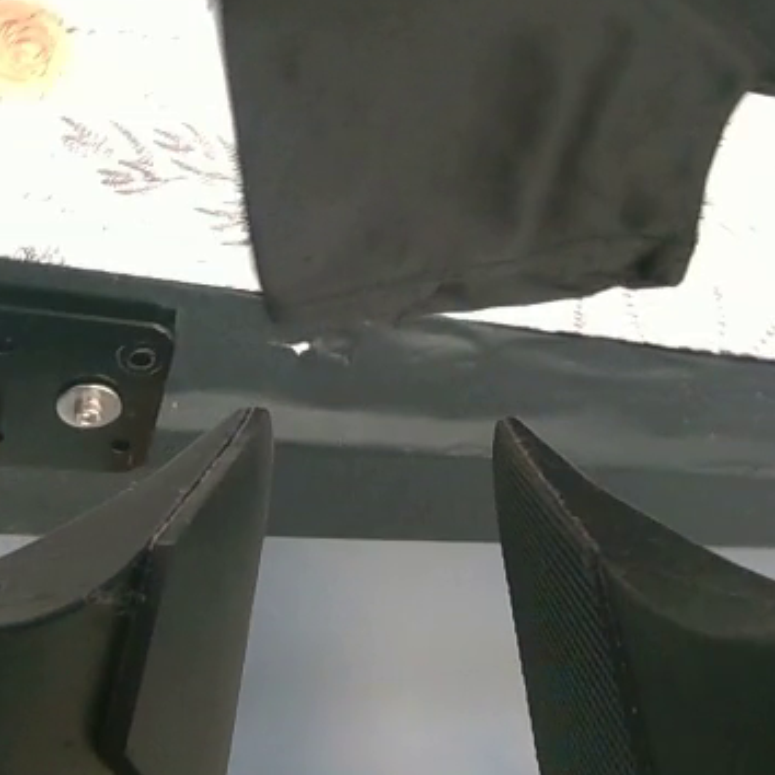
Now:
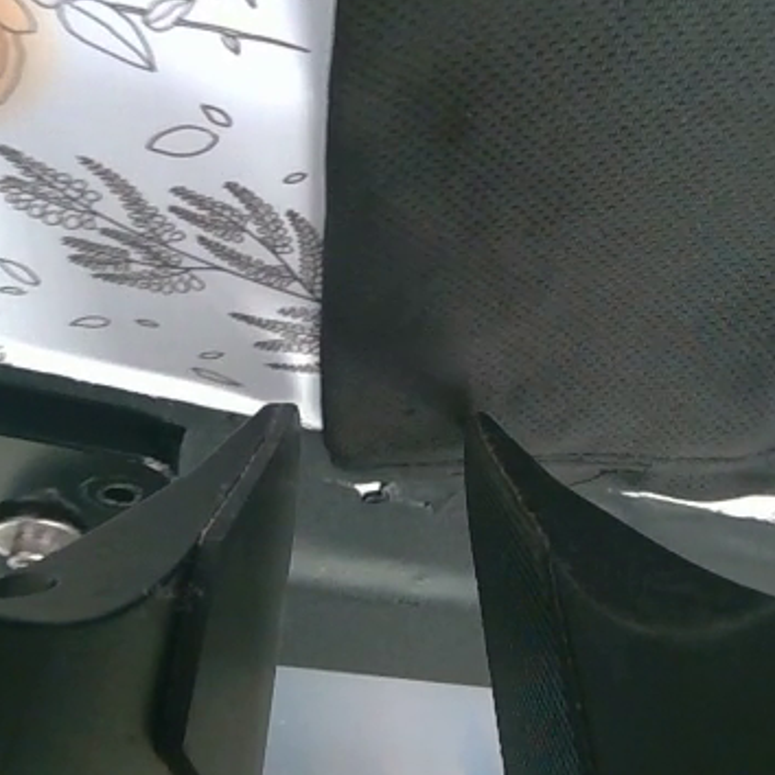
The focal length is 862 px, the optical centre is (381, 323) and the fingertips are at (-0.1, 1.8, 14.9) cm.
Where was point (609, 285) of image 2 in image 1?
[399, 155]
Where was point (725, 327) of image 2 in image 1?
[472, 171]
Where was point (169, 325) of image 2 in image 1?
[160, 221]
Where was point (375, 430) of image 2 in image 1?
[291, 277]
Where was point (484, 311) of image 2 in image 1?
[335, 185]
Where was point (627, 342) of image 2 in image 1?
[421, 192]
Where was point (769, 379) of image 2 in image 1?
[511, 200]
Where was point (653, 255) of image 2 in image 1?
[417, 130]
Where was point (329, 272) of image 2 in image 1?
[244, 171]
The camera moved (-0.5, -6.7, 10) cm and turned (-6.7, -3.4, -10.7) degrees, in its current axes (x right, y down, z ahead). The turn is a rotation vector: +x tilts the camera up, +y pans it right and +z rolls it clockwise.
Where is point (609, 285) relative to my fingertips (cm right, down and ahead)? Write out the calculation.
In image 1: (399, 155)
Lens distortion: small
Corrected for the turn = (399, 155) rotated by (6.7, 3.4, 10.7) degrees = (493, 58)
Parallax in y = 58 - 285 = -227 px
Pixels from centre = 58 - 323 = -265 px
Depth = (focal length * move down - pixels from centre * move ahead) / parallax = (862 * (-6.7) - (-265) * 10) / (-227) = (-5775.4 - (-2650)) / (-227) = -3125.4 / (-227) = 13.8 cm
Right of the camera = (x - centre x) * depth / focal length = (609 - 381) * 13.8 / 862 = 3.7 cm
Down from the camera = (y - centre y) * depth / focal length = (285 - 323) * 13.8 / 862 = -0.6 cm
Offset = (right, down, depth) - fingertips = (3.7, -0.6, 13.8) - (-0.1, 1.8, 14.9) = (3.8, -2.4, -1.1) cm
Between the fingers? no
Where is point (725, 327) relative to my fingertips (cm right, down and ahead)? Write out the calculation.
In image 1: (472, 171)
Lens distortion: small
Corrected for the turn = (472, 171) rotated by (6.7, 3.4, 10.7) degrees = (564, 88)
Parallax in y = 88 - 327 = -239 px
Pixels from centre = 88 - 323 = -235 px
Depth = (focal length * move down - pixels from centre * move ahead) / parallax = (862 * (-6.7) - (-235) * 10) / (-239) = (-5775.4 - (-2350)) / (-239) = -3425.4 / (-239) = 14.3 cm
Right of the camera = (x - centre x) * depth / focal length = (725 - 381) * 14.3 / 862 = 5.7 cm
Down from the camera = (y - centre y) * depth / focal length = (327 - 323) * 14.3 / 862 = 0.1 cm
Offset = (right, down, depth) - fingertips = (5.7, 0.1, 14.3) - (-0.1, 1.8, 14.9) = (5.8, -1.7, -0.6) cm
Between the fingers? no
